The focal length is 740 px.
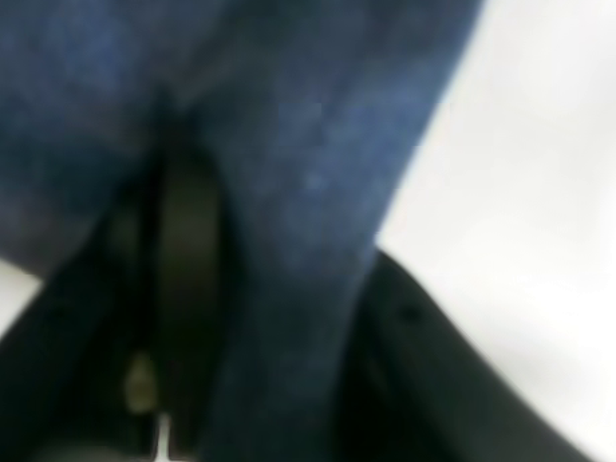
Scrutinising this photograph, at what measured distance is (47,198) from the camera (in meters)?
0.129

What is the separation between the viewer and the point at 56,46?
4.95 inches

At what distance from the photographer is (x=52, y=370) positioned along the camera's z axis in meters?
0.073

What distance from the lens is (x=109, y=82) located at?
12.6 cm

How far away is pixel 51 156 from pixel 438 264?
7.5 cm

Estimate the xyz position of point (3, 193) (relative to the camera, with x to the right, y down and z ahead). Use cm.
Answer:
(-5.6, -0.7, 12.9)

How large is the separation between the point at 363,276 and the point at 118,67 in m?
0.061

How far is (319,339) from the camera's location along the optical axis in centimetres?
9.1

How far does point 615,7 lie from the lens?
0.143m

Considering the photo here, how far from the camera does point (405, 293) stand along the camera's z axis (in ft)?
0.296

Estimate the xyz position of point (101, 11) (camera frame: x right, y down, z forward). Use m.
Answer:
(-0.037, -0.039, 0.127)

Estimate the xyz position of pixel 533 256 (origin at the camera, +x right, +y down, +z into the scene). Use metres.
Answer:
(0.043, 0.005, 0.145)

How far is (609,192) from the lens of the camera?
5.72 inches

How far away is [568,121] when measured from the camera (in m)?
0.144
